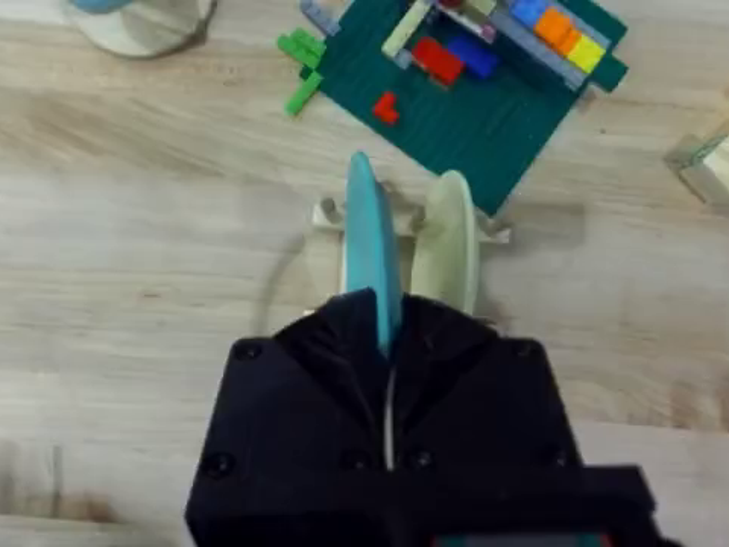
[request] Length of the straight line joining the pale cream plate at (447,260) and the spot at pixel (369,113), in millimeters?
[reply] roughly 139 millimeters
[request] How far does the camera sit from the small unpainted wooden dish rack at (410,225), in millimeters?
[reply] roughly 355 millimeters
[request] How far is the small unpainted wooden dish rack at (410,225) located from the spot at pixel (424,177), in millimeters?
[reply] roughly 38 millimeters
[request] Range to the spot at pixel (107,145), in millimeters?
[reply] roughly 371 millimeters
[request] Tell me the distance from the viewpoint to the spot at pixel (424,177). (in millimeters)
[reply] roughly 368 millimeters
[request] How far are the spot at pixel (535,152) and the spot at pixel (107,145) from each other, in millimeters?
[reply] roughly 284 millimeters
